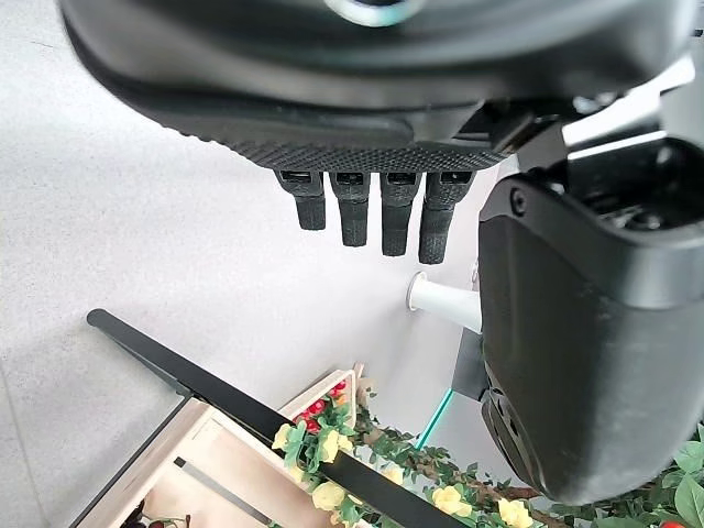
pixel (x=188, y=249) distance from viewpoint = 72.8 centimeters.
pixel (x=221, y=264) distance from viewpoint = 80.3 centimeters.
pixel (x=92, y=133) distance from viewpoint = 54.8 centimeters.
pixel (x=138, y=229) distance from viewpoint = 63.4 centimeters.
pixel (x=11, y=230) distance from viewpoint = 48.7 centimeters.
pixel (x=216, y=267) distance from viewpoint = 79.3 centimeters.
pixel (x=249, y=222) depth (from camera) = 84.5 centimeters.
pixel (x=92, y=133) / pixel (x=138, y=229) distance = 17.0 centimeters.
